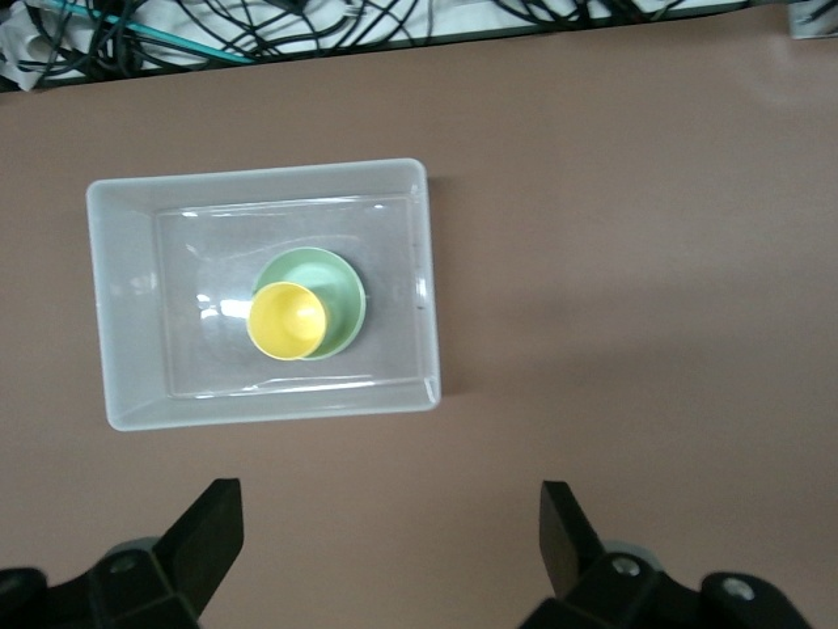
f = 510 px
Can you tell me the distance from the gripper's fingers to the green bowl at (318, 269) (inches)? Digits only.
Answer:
17.5
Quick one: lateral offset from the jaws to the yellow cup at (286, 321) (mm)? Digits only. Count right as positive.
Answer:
-130
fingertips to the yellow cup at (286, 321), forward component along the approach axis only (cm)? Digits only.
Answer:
35.5
